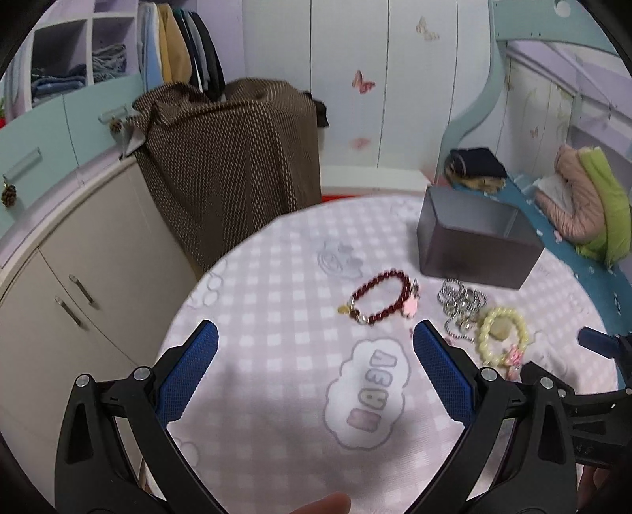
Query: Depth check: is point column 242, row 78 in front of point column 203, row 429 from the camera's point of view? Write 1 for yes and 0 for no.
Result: 0
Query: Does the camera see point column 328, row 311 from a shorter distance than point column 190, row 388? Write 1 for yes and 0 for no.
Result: 0
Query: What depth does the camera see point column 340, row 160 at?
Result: Looks like 1319 mm.
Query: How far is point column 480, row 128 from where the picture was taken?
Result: Estimated at 1052 mm.
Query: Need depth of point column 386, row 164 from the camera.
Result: Maybe 1312 mm.
